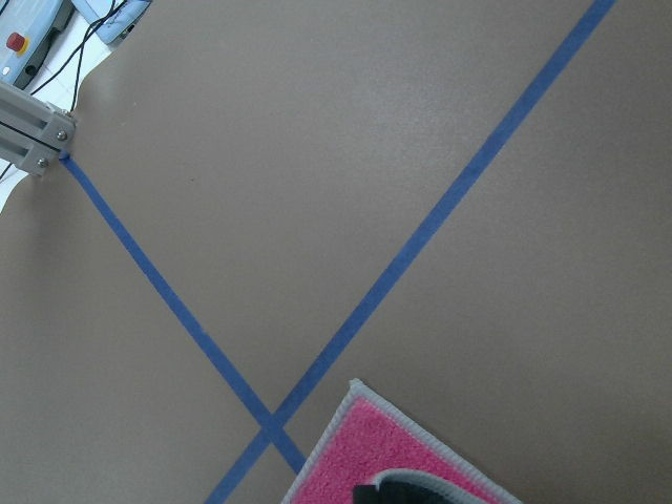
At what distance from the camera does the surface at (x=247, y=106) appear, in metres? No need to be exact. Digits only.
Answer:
0.37
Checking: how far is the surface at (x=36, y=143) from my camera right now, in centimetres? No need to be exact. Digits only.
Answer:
46
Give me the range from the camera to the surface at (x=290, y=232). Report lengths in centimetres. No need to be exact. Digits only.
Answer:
32
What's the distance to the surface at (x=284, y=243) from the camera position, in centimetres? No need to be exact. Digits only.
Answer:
32
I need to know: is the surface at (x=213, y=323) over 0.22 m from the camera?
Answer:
Yes
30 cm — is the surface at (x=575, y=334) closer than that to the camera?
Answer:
Yes
